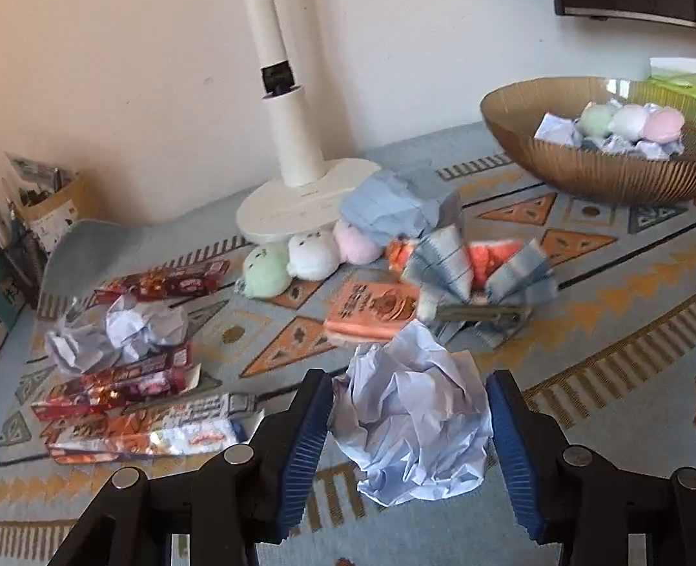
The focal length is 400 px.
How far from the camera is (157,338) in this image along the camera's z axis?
253 mm

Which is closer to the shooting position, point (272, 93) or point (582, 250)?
point (582, 250)

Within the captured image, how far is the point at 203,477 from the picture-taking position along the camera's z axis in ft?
0.23

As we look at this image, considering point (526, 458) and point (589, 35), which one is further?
point (589, 35)

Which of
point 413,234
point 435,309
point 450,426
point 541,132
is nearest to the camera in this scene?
point 450,426

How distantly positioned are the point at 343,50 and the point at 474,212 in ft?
0.84

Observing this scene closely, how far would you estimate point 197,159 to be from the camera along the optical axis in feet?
1.47

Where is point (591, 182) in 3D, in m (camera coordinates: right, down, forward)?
(0.170, -0.072, 0.237)

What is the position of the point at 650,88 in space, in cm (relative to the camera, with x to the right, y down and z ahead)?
(34.7, -23.4, 32.4)

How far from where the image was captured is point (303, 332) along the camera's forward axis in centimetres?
25.9

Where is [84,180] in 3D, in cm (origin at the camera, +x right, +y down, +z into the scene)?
(-33.5, -12.3, 40.7)

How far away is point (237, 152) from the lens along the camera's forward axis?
1.494ft

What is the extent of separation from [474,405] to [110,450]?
0.711ft

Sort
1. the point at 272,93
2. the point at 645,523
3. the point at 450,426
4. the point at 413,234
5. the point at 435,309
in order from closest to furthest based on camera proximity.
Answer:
the point at 645,523
the point at 450,426
the point at 435,309
the point at 413,234
the point at 272,93

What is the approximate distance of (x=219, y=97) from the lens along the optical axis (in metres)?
0.41

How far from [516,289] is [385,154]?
0.31 meters

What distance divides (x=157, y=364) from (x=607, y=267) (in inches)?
12.35

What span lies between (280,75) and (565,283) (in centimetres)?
31.9

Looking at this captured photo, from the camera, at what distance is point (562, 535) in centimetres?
5.7

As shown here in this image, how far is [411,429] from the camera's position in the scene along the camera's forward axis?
4.24 inches

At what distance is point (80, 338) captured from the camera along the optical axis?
251 millimetres

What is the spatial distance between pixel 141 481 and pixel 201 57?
17.67 inches

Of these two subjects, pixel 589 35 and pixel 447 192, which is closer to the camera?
pixel 447 192
